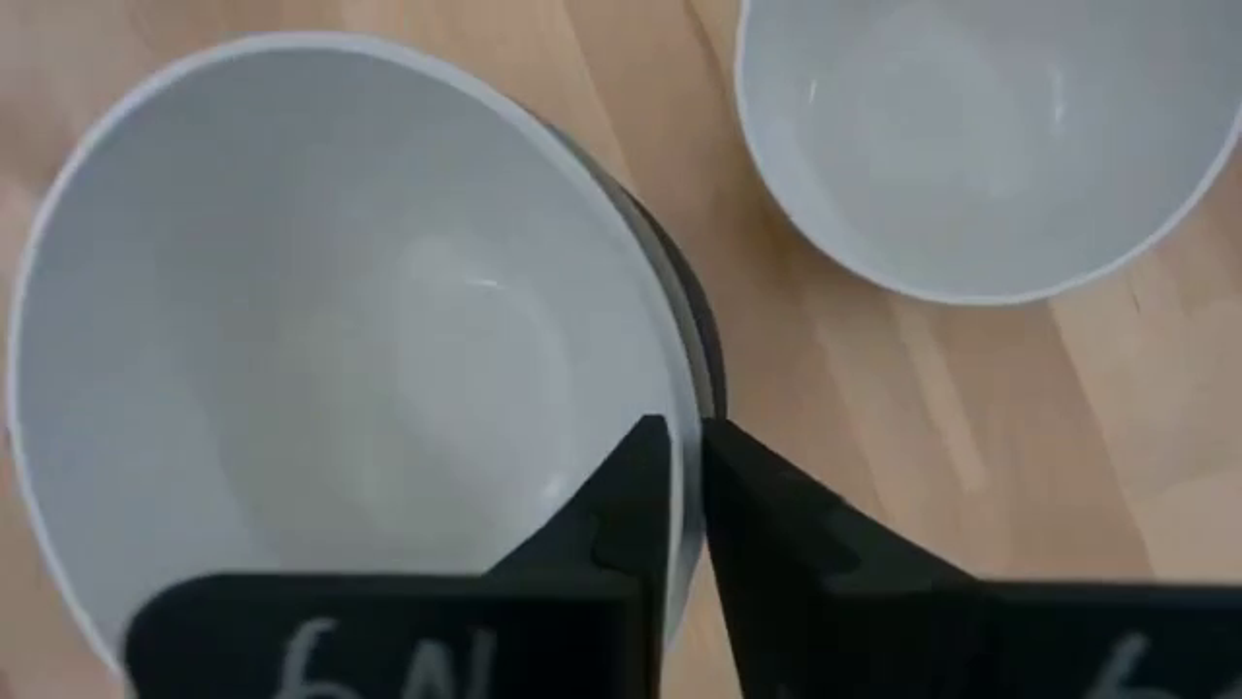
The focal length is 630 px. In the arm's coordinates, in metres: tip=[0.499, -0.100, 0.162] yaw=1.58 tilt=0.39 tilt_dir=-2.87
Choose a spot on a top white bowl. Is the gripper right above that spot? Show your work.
Top white bowl: at (994, 136)
Where the gripper would land: (683, 394)
Error right in the image: about 0.124 m
Error up in the image: about 0.104 m
Image right, in the arm's axes = (cos(yaw), sin(yaw)) = (cos(1.58), sin(1.58)) = (-0.009, 1.000)
Image up, in the arm's axes = (-sin(yaw), cos(yaw)) = (-1.000, -0.009)
Move = error right * image right + error up * image up = 0.124 * (-0.009, 1.000) + 0.104 * (-1.000, -0.009) = (-0.105, 0.123) m
New position = tip + move = (0.499, -0.100) + (-0.105, 0.123) = (0.394, 0.023) m
Length of the move = sqrt((-0.105)^2 + 0.123^2) = 0.162 m
Lined up (within 0.02 m)? 0.162 >= 0.02, so no
